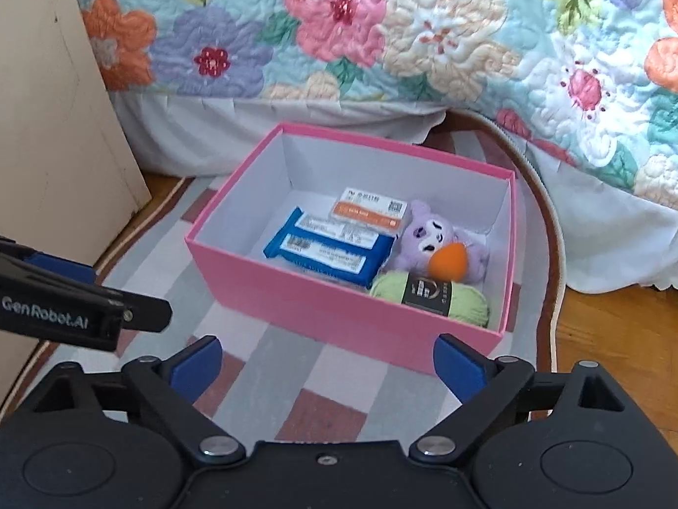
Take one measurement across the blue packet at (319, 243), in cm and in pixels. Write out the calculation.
Actual size ≈ 12.1 cm
Endpoints: (278, 231), (383, 263)
Size in pixels = √((383 − 278)² + (263 − 231)²) = 110 px
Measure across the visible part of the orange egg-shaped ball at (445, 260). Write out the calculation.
Actual size ≈ 4.0 cm
Endpoints: (429, 260), (468, 262)
Size in pixels = √((468 − 429)² + (262 − 260)²) = 39 px
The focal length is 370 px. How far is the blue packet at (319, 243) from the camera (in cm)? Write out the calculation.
Depth = focal length × actual size / size in pixels = 370 × 12.1 / 110 = 40.7 cm
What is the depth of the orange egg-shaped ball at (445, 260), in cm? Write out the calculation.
Depth = focal length × actual size / size in pixels = 370 × 4.0 / 39 = 37.9 cm
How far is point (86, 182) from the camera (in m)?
0.395
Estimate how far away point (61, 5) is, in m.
0.254
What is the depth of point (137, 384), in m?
0.074
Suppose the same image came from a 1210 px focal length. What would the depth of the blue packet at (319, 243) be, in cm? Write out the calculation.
Depth = focal length × actual size / size in pixels = 1210 × 12.1 / 110 = 133.1 cm
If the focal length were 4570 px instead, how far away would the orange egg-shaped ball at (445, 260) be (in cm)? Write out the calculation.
Depth = focal length × actual size / size in pixels = 4570 × 4.0 / 39 = 468.7 cm
